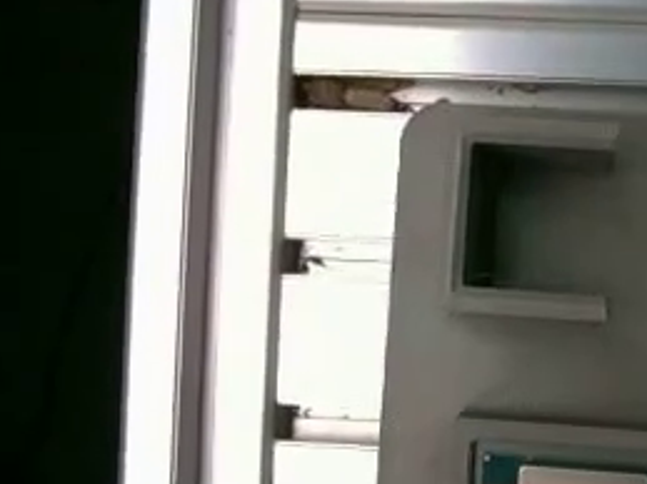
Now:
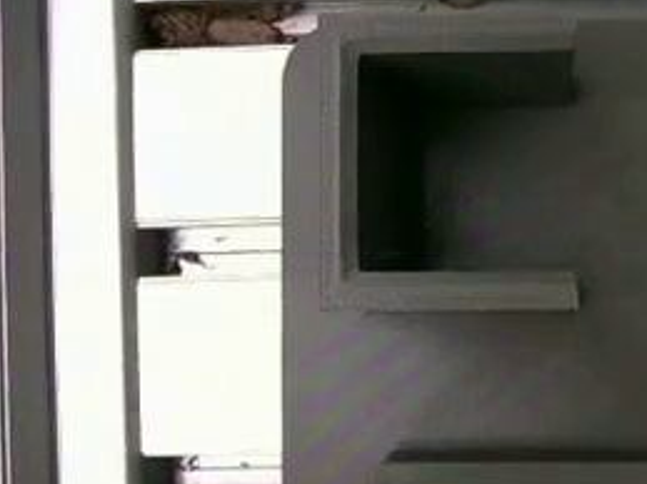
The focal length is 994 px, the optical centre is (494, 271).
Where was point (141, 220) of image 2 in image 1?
[287, 234]
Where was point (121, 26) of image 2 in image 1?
[283, 92]
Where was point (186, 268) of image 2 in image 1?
[312, 268]
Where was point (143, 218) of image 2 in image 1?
[288, 232]
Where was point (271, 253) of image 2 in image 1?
[378, 263]
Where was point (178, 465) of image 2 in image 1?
[295, 413]
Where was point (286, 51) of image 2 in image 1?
[404, 118]
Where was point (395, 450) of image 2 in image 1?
[467, 410]
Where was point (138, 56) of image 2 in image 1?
[294, 114]
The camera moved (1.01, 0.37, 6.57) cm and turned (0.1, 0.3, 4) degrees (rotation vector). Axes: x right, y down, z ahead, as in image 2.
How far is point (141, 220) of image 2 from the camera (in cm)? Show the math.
Same point in image 1: (287, 234)
Lens distortion: small
Without the rotation = (287, 234) rotated by (-0.1, -0.3, -4) degrees = (280, 250)
Parallax in x = 280 − 141 = 139 px
Pixels from centre = 280 − 494 = -214 px
Depth = (focal length × move right − pixels from centre × move ahead) ÷ parallax = (994 × 1.01 − (-214) × 6.57) ÷ 139 = (1003.94 − (-1405.98)) ÷ 139 = 2409.92 ÷ 139 = 17.3 cm
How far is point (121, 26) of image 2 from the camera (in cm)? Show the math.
Same point in image 1: (283, 92)
Lens distortion: small
Without the rotation = (283, 92) rotated by (-0.1, -0.3, -4) degrees = (266, 109)
Parallax in x = 266 − 121 = 145 px
Pixels from centre = 266 − 494 = -228 px
Depth = (focal length × move right − pixels from centre × move ahead) ÷ parallax = (994 × 1.01 − (-228) × 6.57) ÷ 145 = (1003.94 − (-1497.96)) ÷ 145 = 2501.9 ÷ 145 = 17.3 cm
